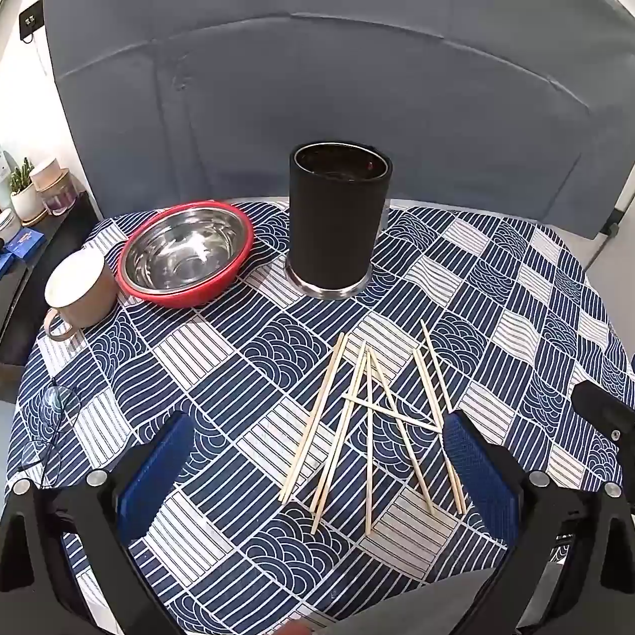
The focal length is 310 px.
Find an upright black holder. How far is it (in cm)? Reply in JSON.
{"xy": [337, 221], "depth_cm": 29.8}
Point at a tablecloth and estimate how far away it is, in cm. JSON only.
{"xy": [236, 350], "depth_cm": 34.0}
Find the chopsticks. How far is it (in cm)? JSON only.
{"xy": [369, 426], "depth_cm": 29.4}
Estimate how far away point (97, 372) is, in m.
0.31
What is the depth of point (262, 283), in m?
0.39
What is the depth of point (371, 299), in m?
0.39
